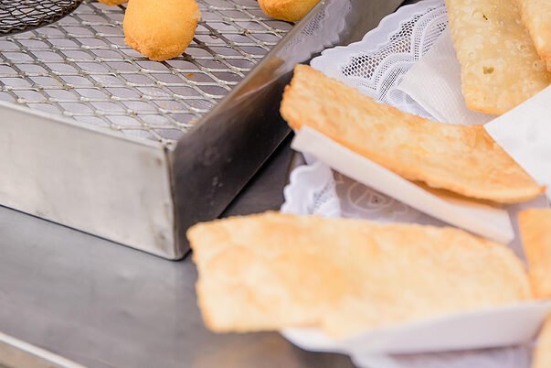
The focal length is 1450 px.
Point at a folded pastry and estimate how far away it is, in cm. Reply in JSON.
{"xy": [343, 274], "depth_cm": 56.9}
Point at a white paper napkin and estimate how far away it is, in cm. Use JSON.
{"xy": [439, 331], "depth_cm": 54.9}
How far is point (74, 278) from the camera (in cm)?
62.2
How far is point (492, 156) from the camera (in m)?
0.636
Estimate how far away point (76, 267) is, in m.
0.626
